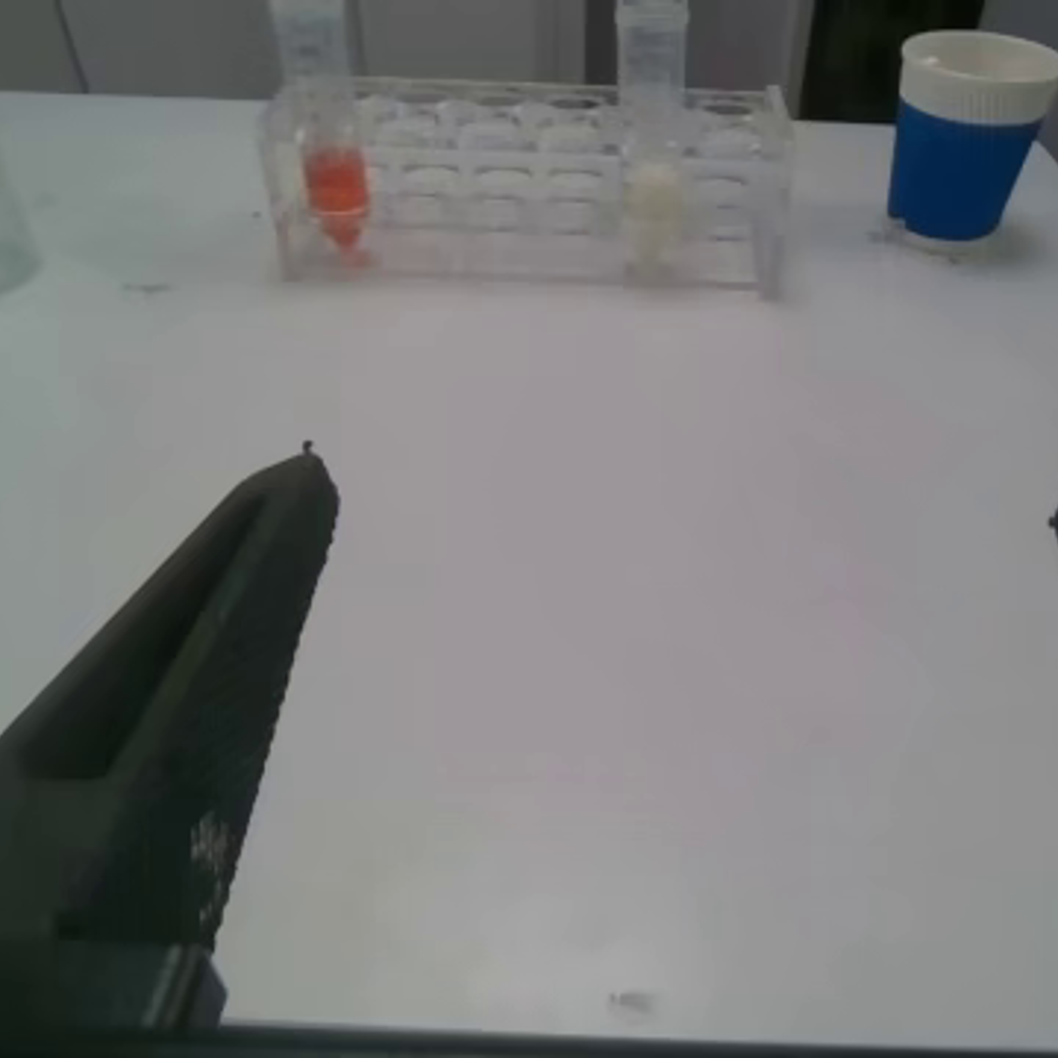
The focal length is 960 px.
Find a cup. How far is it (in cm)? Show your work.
Position in the image: (980, 83)
Opposite edges: (897, 135), (1026, 147)
Apparent span = √((1026 - 897)² + (147 - 135)²) = 130 px
Actual span ≈ 6.1 cm
Distance from the camera = focal length × actual span / apparent span = 960 × 6.1 / 130 = 45.0 cm
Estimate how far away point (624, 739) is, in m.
0.268
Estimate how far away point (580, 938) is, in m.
0.225
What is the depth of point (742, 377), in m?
0.404
